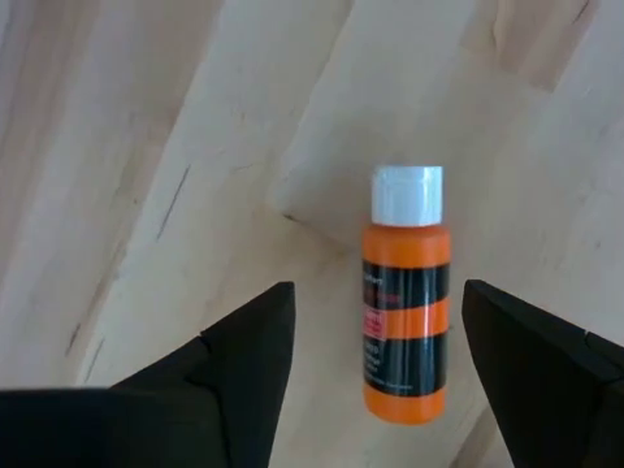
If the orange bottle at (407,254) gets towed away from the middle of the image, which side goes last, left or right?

left

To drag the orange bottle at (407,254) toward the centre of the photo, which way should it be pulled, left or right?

left

